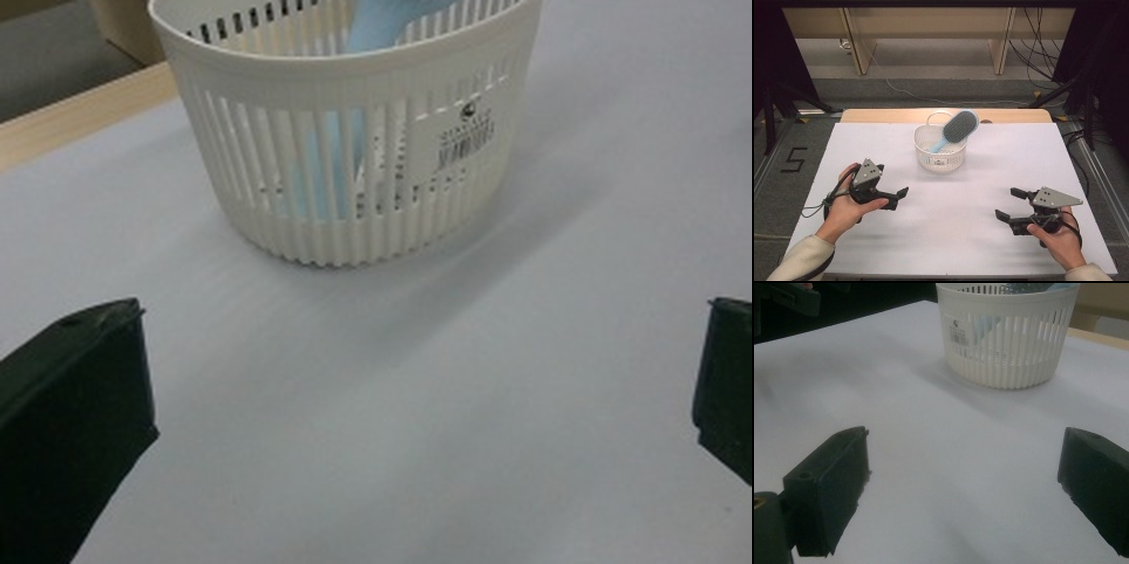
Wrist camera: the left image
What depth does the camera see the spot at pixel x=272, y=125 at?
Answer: Approximately 7.6 in.
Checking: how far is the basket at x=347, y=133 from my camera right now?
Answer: Approximately 7.6 in.
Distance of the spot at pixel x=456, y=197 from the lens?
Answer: Approximately 9.5 in.
